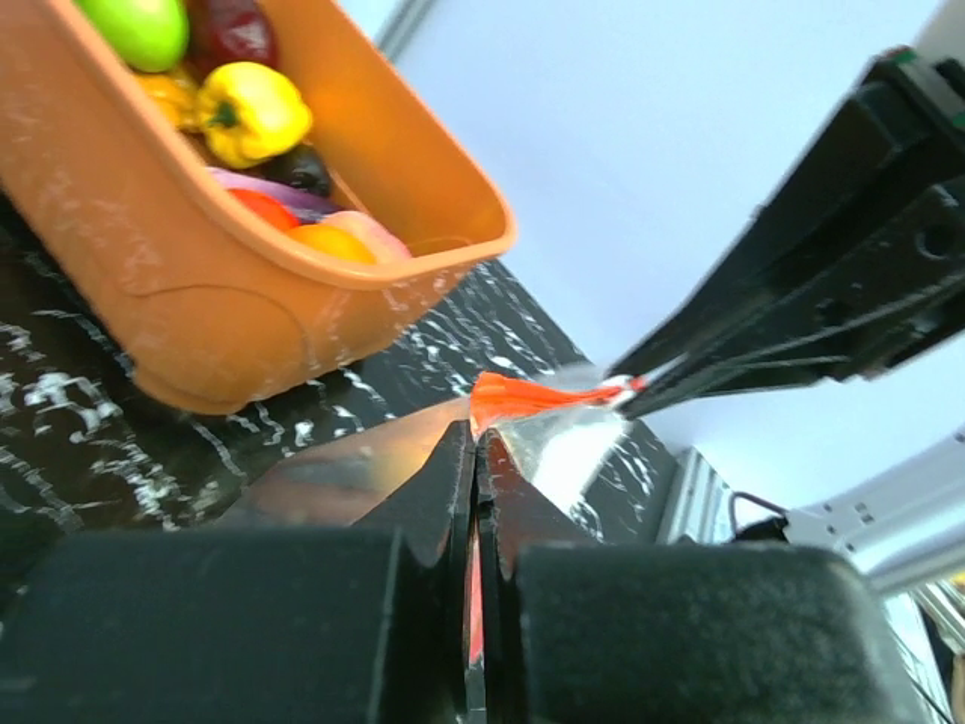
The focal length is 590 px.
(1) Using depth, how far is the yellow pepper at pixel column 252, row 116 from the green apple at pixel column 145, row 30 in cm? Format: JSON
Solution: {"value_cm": 9.2}
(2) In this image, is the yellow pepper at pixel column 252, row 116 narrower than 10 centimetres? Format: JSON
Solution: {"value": true}
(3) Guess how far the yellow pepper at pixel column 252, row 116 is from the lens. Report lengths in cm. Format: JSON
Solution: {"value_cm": 45.6}
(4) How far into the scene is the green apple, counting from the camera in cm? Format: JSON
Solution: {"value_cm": 43.2}
